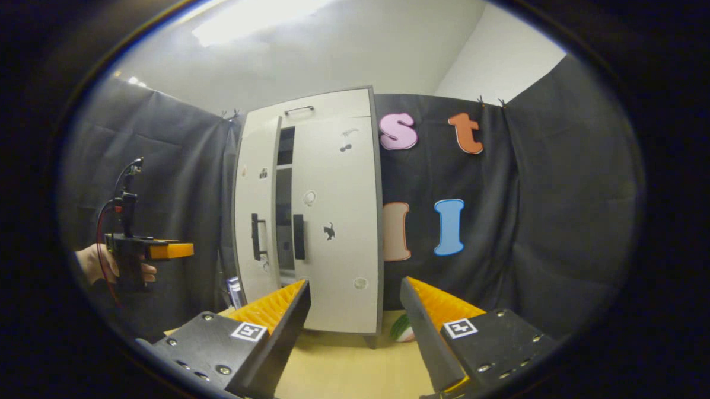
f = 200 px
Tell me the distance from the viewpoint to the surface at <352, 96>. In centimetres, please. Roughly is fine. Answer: 59 centimetres
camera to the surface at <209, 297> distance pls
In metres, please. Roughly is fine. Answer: 0.76 metres
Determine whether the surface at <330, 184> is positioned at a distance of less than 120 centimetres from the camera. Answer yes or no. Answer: yes
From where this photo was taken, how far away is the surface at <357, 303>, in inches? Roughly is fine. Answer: 19 inches
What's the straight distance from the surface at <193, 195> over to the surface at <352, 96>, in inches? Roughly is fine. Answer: 40 inches
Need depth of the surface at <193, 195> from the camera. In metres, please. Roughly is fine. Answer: 0.80 metres
